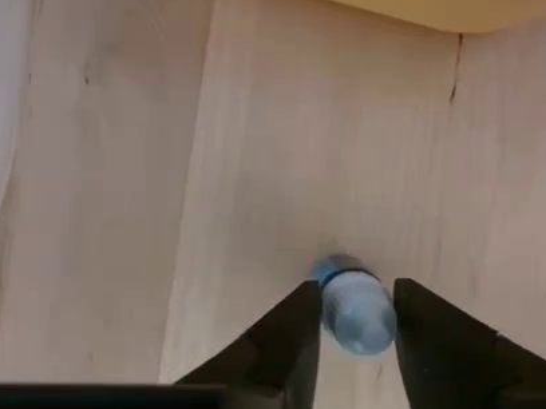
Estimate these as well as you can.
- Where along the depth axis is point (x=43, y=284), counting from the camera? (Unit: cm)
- I'd say 12.8 centimetres.
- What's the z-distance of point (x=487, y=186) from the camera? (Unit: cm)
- Roughly 12.7 centimetres.
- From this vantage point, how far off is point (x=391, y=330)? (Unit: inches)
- Roughly 3.6 inches.
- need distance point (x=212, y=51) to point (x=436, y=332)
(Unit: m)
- About 0.093 metres, straight-line.
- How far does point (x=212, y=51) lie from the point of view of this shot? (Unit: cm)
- It's about 12.2 centimetres away.
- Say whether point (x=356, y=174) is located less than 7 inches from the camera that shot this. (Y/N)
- Y
